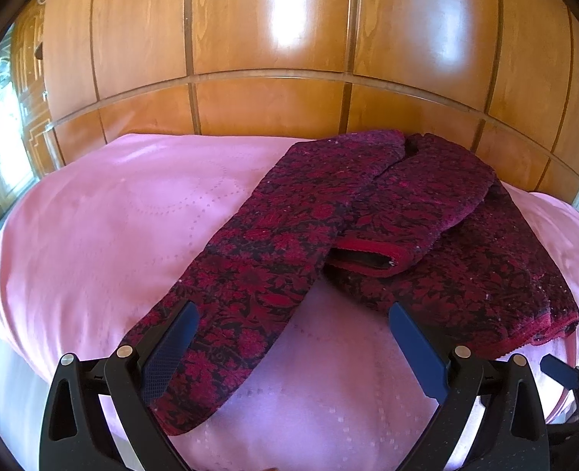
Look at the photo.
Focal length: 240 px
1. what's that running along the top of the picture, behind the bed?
shiny brown wooden panelling
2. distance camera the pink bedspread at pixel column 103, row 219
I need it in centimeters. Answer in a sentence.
Seen from the camera, the pink bedspread at pixel column 103, row 219 lies at a depth of 24.4 centimetres.
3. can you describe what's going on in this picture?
a dark red lacy piece of clothing or fabric is spread out in a crumpled way on a pink sheet. behind it is a shiny brown wooden panel, and dark gripper fingers with studded edges reach in from the bottom.
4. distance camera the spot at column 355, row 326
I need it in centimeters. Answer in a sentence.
The scene depth at the spot at column 355, row 326 is 16.6 centimetres.
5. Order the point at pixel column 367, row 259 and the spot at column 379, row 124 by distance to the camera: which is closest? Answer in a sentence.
Looking at the point at pixel column 367, row 259 and the spot at column 379, row 124, what sits nearer the lens is the point at pixel column 367, row 259.
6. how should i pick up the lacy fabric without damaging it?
pinch a loose fold gently and lift it slowly so the lace doesn't snag or tear.
